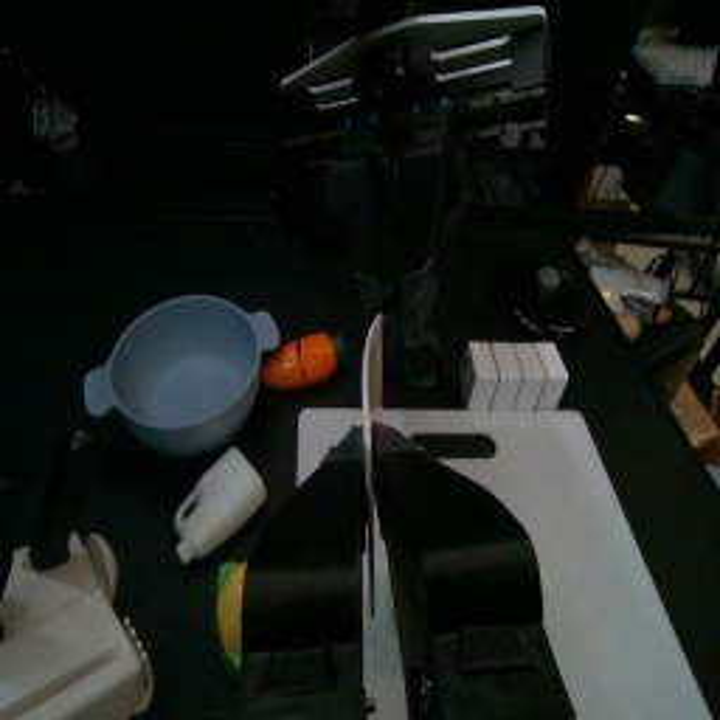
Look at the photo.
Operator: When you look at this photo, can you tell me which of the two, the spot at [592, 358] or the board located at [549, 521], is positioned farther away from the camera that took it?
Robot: The spot at [592, 358] sits farther back.
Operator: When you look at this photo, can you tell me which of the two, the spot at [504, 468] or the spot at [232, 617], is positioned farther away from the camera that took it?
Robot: The spot at [504, 468] sits farther back.
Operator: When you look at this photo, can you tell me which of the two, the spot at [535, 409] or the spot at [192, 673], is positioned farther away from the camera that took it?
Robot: The spot at [535, 409] sits farther back.
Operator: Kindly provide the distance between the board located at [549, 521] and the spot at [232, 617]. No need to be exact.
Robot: My estimate is 0.26 meters.
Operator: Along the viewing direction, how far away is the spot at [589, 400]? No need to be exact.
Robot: The depth is 0.45 meters.
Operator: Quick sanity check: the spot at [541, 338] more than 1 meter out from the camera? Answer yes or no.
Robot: No.
